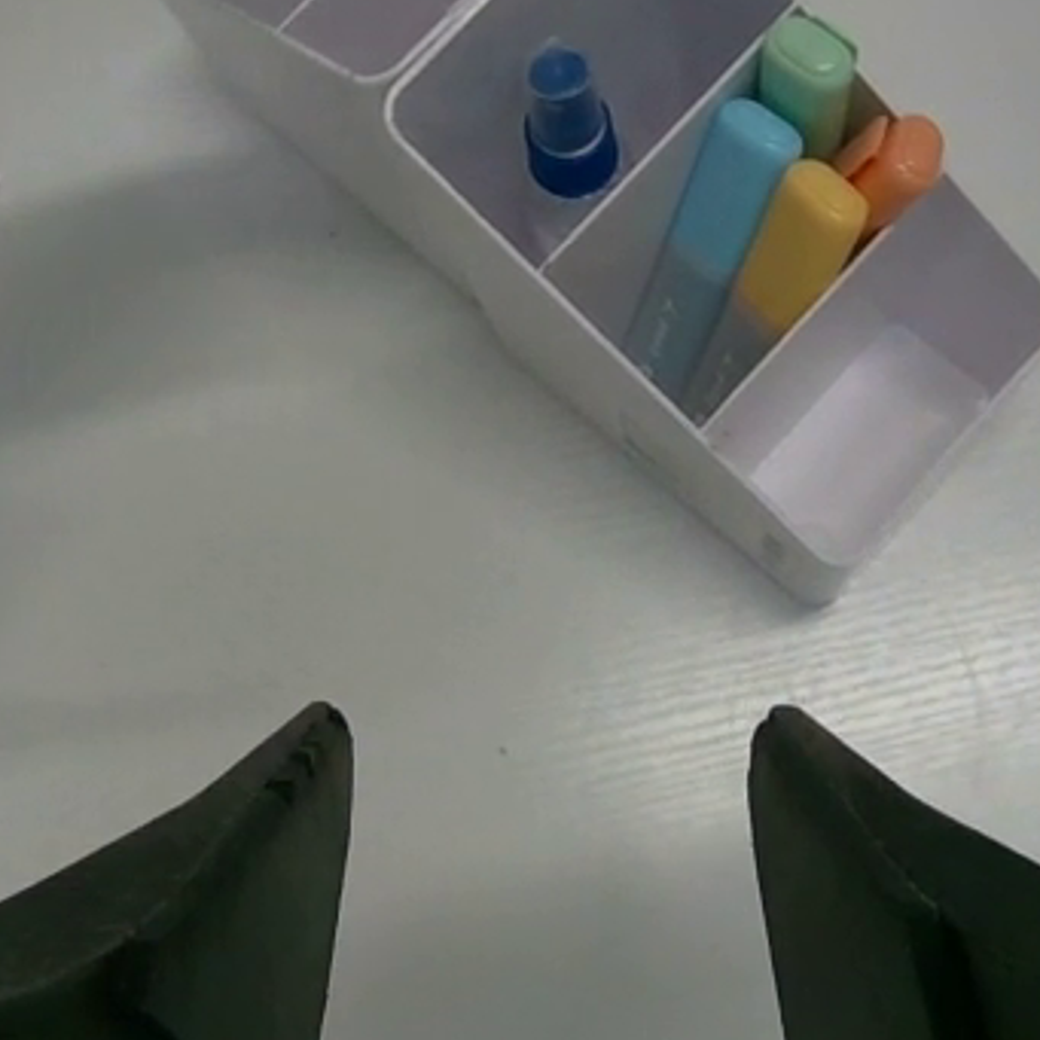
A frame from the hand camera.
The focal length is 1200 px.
**How wide is the green pen @ (809, 62), for grasping purposes (mm)? Answer in JSON.**
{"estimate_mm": 21}

**What is the Euclidean distance between the green pen @ (809, 62) and the blue-capped bottle @ (565, 126) (mm)? Answer in JSON.**
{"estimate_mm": 59}

**Depth reading at the organiser @ (376, 1) (mm)? Answer in JSON.**
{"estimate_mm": 313}

